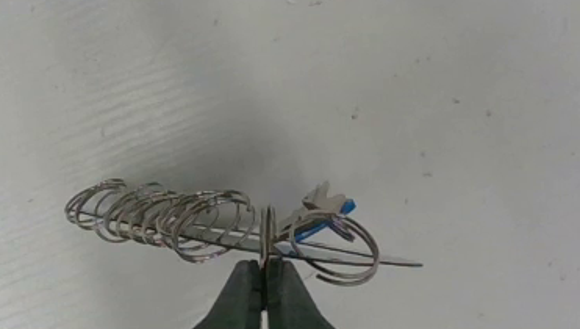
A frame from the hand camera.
[request] Does point (329, 122) lie beyond 15 centimetres of the camera? (Y/N)
[reply] Y
[request] In three-dimensional space, how far apart are point (258, 69) and point (383, 240)? Roughly is fine. Don't use digits.
[reply] nine centimetres
[request] What depth would a depth sensor at the camera report for point (235, 206)? Roughly is fine. Don't use digits.
[reply] twenty-nine centimetres
[request] Report the depth value at point (549, 237). Roughly is fine. Don't use digits.
[reply] thirty-two centimetres
[request] How far back from the lens is point (258, 69)? Roughly is fine. Don't use digits.
[reply] twenty-nine centimetres
[request] What distance is there between point (199, 207) and point (549, 237)? Roughly is fine. Don't use digits.
[reply] sixteen centimetres
[request] Tell me if point (501, 224) is nearer to the camera than 20 centimetres. (Y/N)
[reply] N
